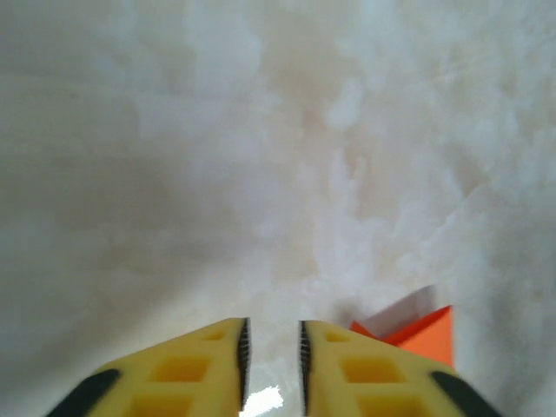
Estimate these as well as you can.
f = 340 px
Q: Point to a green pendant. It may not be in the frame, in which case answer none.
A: none
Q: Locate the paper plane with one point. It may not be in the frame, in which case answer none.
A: x=427, y=335
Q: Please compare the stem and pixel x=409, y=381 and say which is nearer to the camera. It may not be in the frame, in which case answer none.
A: none
